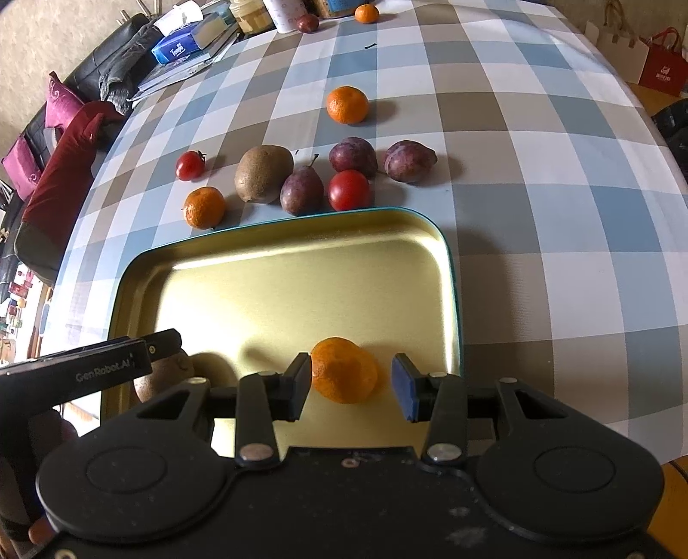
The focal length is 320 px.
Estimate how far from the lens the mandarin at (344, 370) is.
~17.8 centimeters

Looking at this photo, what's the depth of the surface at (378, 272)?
~23.6 centimeters

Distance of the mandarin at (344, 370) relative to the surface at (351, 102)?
~25.5 centimeters

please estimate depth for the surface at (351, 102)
~28.6 centimeters

